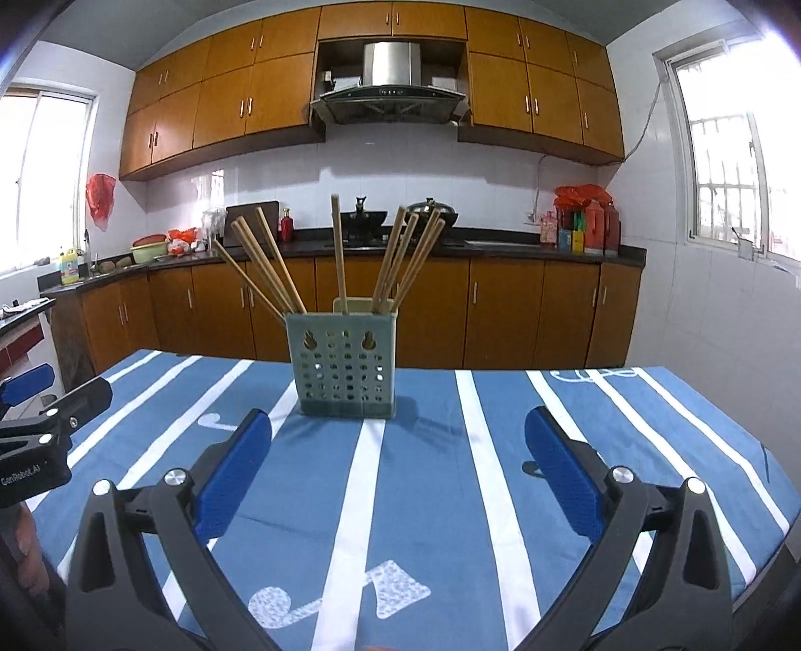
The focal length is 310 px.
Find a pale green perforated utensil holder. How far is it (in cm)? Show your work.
Position in the image: (343, 355)
Edges: (291, 358), (395, 358)
Apparent span = 395 - 291 = 104 px
True span ≈ 12.7 cm
Depth = focal length · true span / apparent span = 310 · 12.7 / 104 = 37.9 cm
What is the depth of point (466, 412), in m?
0.398
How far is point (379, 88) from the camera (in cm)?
125.5
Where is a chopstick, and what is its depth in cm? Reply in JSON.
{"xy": [240, 227], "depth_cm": 25.5}
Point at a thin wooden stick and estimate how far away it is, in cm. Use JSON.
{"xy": [301, 306], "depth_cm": 33.5}
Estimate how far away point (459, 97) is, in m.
1.286
